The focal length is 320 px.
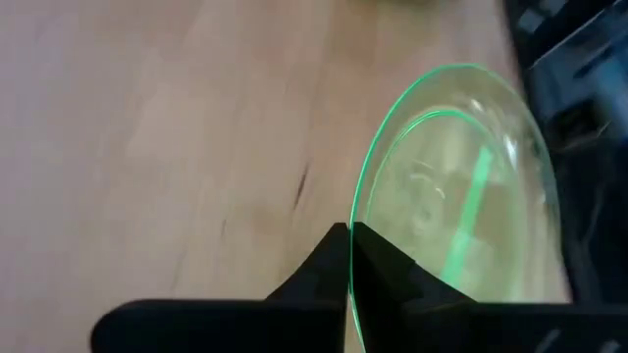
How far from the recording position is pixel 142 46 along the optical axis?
18.9cm

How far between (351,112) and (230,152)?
0.320 ft

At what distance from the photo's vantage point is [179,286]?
147 millimetres

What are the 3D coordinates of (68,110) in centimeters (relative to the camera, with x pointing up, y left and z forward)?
(3.5, 12.5, 15.8)

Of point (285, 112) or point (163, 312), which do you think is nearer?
point (163, 312)

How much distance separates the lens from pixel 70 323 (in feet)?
0.41

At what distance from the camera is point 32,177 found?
14.1cm

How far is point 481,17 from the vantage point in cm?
38.7

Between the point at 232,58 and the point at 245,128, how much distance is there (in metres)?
0.06

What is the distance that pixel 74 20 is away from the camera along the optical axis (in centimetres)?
17.9

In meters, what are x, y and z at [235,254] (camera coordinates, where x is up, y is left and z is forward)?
(-0.038, 0.042, 0.162)

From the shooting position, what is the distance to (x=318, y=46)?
0.25 m

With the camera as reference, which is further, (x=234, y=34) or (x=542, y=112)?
(x=542, y=112)

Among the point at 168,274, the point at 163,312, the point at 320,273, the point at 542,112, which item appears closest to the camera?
the point at 163,312

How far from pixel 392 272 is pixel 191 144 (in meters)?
0.14

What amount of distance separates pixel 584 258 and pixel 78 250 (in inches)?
14.34

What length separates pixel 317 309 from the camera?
0.113ft
